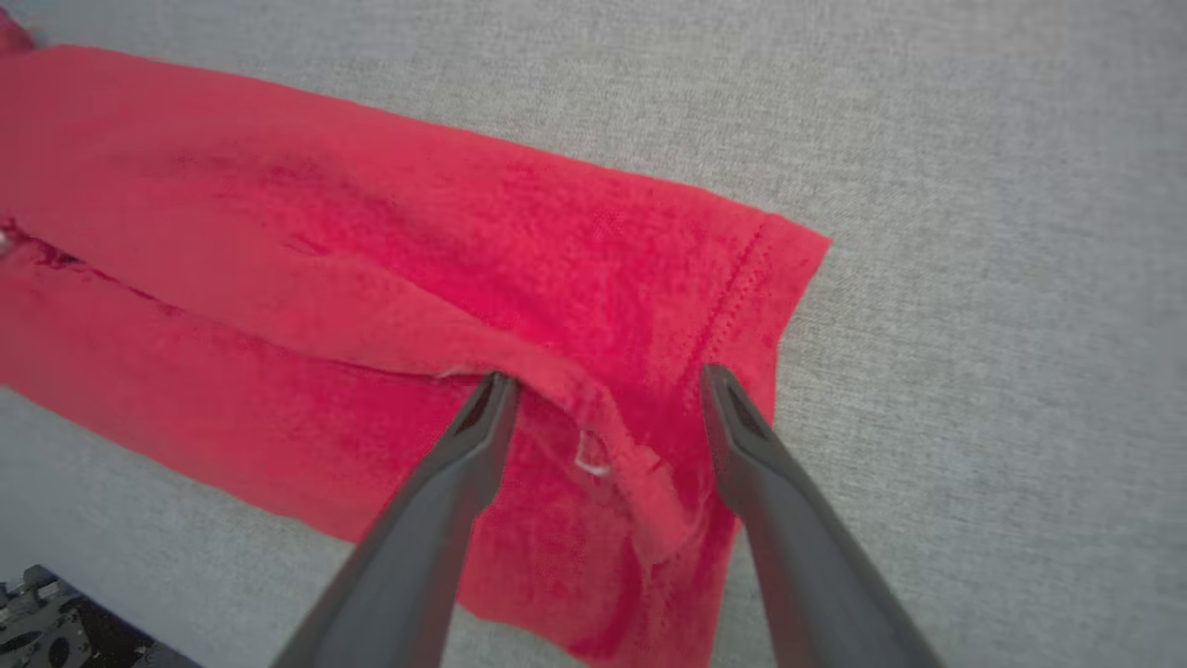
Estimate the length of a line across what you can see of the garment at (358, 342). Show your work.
Real size ≈ 13.5 cm
Endpoints: (307, 521), (422, 123)
Apparent size = √((422 - 307)² + (521 - 123)²) = 414 px
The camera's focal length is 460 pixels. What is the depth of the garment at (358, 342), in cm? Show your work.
Depth = focal length · real size / apparent size = 460 · 13.5 / 414 = 15.0 cm
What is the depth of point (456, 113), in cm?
16.1
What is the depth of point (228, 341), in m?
0.152
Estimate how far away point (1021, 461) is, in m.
0.113
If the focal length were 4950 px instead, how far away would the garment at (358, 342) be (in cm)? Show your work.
Depth = focal length · real size / apparent size = 4950 · 13.5 / 414 = 161.4 cm
